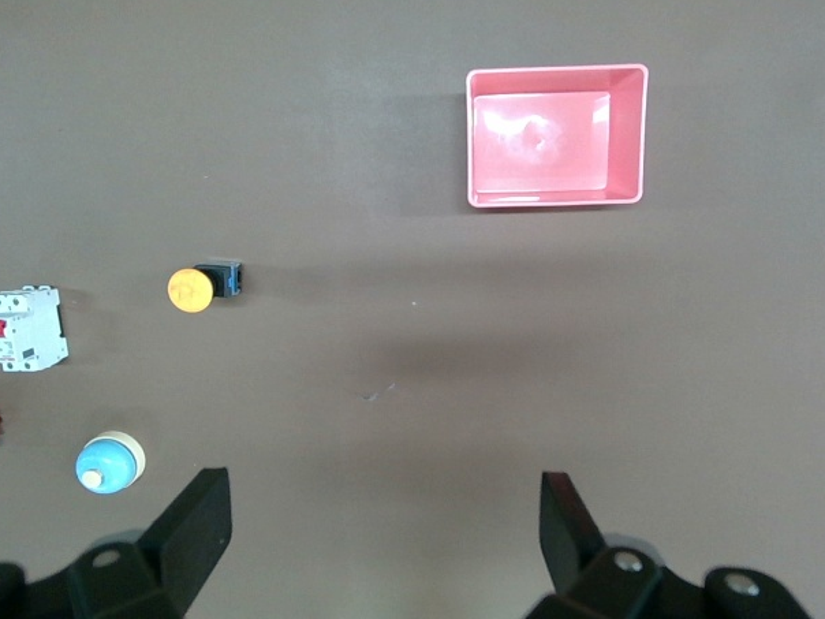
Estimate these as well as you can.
[request] Which horizontal and vertical shift centers the end effector on the yellow button?
[reply] 18.9 cm to the left, 3.0 cm up.
[request] Operator check: the pink bin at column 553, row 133 left or right of TCP?
[reply] Right.
[request] Find how much the pink bin is above or below the end effector axis, per the wrist camera.
[reply] 17.0 cm up.
[request] How far must you still advance to be level with the pink bin?
[reply] Around 35.2 cm.
